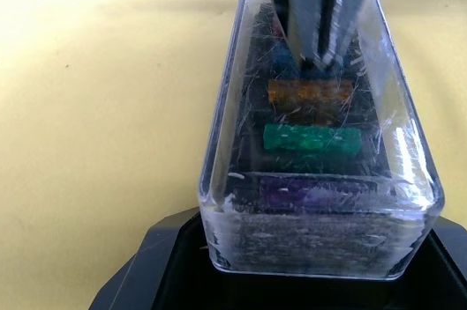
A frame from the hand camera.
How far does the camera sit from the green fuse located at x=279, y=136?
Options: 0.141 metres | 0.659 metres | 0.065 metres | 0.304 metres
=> 0.065 metres
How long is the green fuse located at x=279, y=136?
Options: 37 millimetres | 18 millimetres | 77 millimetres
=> 18 millimetres
